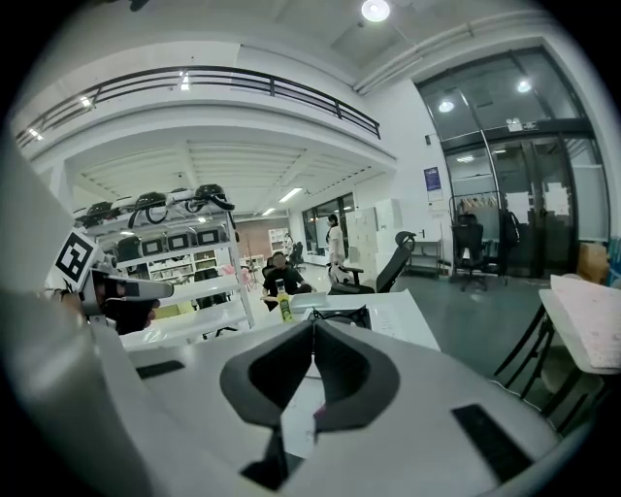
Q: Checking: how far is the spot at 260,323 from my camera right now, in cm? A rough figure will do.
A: Approximately 62 cm.
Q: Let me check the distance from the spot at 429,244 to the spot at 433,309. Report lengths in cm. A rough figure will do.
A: Approximately 145 cm.
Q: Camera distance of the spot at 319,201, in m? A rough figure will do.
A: Approximately 5.31 m.
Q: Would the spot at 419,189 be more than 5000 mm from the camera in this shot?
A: Nope.
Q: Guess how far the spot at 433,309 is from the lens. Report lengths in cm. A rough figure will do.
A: Approximately 154 cm.
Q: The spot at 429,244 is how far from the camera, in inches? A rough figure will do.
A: Approximately 96 in.
